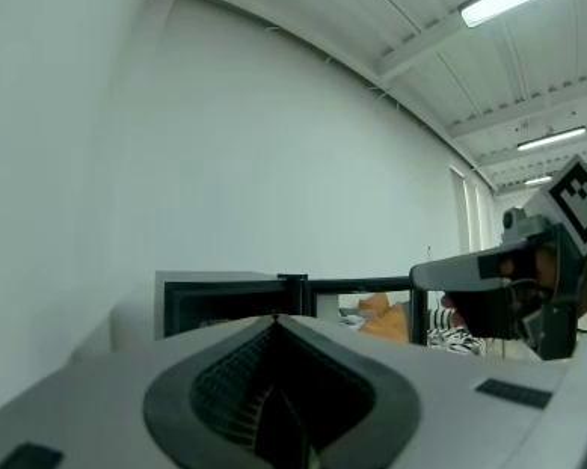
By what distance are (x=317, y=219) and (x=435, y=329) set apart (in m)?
1.31

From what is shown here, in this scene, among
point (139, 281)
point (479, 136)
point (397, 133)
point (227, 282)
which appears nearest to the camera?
point (227, 282)

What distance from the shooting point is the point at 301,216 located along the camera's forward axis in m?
1.37

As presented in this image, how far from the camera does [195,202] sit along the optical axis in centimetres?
100.0

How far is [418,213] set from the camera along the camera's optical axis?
2338 millimetres

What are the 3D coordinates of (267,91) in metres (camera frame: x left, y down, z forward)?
(0.159, -0.937, 1.306)

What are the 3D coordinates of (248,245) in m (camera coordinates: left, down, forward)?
(0.231, 0.056, 1.154)

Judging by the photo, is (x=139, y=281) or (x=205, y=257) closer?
(x=139, y=281)

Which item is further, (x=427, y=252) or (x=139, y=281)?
(x=427, y=252)

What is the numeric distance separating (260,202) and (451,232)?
2997 millimetres

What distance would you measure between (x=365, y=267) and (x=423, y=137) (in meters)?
2.21

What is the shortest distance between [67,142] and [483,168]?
6.04 metres

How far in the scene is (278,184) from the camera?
51.07 inches

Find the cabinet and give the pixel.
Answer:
(222, 299)

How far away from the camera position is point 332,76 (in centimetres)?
173.5

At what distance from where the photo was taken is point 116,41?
2.006 ft

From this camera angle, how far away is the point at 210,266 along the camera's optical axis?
3.365 feet

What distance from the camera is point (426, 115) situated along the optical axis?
8.392 feet
